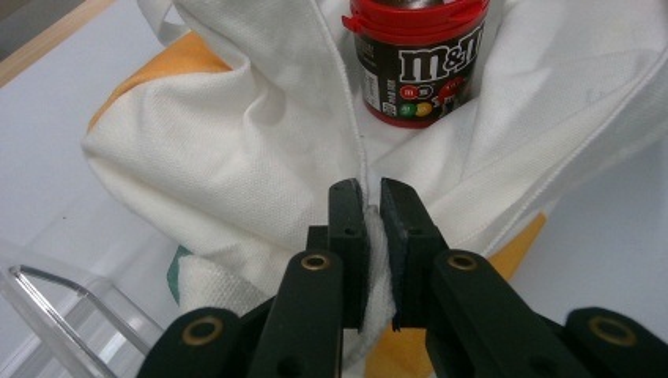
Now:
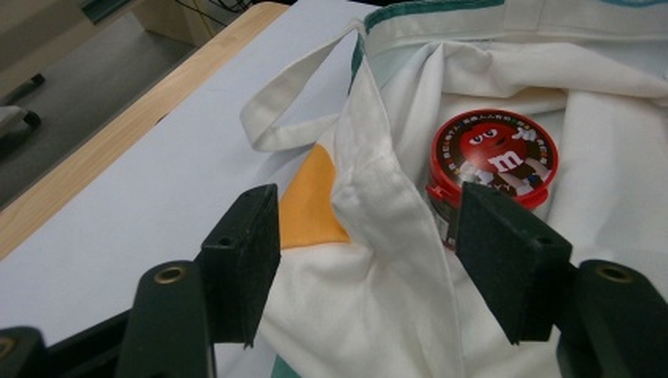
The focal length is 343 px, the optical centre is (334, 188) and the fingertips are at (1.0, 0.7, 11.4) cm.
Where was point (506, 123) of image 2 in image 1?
out of view
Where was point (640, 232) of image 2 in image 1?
[591, 38]
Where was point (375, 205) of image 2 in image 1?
out of view
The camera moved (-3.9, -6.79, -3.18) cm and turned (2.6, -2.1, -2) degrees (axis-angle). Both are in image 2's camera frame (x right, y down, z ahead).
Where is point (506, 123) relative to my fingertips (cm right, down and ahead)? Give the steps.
Match in image 1: out of view, so can't triangulate
Depth by eye ≈ 19.0 cm
Right of the camera = (x − centre x) × depth ÷ focal length = (506 − 334) × 19.0 ÷ 343 = 9.5 cm
Down from the camera = (y − centre y) × depth ÷ focal length = (123 − 188) × 19.0 ÷ 343 = -3.6 cm
Offset = (right, down, depth) − fingertips = (9.5, -3.6, 19.0) − (1.0, 0.7, 11.4) = (8.5, -4.3, 7.6) cm
Would the fingertips close on that exact spot? no
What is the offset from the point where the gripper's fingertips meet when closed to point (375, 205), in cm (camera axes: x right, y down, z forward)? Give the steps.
Match in image 1: out of view, so can't triangulate
Depth by eye ≈ 13.8 cm
Right of the camera = (x − centre x) × depth ÷ focal length = (375 − 334) × 13.8 ÷ 343 = 1.6 cm
Down from the camera = (y − centre y) × depth ÷ focal length = (205 − 188) × 13.8 ÷ 343 = 0.7 cm
Offset = (right, down, depth) − fingertips = (1.6, 0.7, 13.8) − (1.0, 0.7, 11.4) = (0.6, 0.0, 2.4) cm
Would the fingertips close on that exact spot? no
